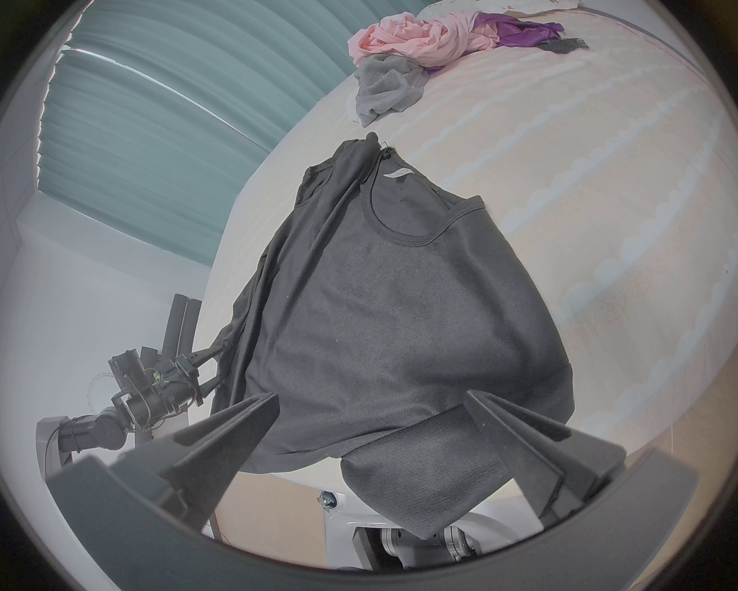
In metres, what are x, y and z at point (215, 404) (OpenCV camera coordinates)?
(-0.337, 0.240, 0.348)

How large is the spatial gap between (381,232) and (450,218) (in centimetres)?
7.5

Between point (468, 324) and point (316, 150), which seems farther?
point (316, 150)

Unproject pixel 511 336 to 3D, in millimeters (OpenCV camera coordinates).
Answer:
(91, 26, 113)

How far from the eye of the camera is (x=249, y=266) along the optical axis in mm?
457

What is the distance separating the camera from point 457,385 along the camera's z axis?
0.122 meters

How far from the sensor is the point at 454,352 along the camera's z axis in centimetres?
13.2

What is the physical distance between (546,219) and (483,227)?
0.051m

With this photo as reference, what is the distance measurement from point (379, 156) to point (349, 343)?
9.68 inches

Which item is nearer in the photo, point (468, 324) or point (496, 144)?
point (468, 324)

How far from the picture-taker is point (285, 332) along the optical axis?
0.257 metres

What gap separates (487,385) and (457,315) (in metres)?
0.052

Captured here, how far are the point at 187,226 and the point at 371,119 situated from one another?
2.264m

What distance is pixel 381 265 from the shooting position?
199 mm

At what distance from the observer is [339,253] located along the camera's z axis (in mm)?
241

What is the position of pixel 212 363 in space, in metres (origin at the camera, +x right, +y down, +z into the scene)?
(-0.433, 0.189, 0.459)

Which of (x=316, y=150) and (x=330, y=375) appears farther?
(x=316, y=150)

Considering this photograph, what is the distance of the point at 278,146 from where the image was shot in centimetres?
92.6

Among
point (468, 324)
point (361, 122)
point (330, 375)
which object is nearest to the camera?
point (468, 324)

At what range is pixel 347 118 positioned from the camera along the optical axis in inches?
16.29

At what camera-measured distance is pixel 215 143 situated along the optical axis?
1.043m

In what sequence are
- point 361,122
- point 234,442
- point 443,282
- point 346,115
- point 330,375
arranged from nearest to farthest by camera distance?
point 234,442
point 443,282
point 330,375
point 361,122
point 346,115

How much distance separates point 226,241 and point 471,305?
1069 mm
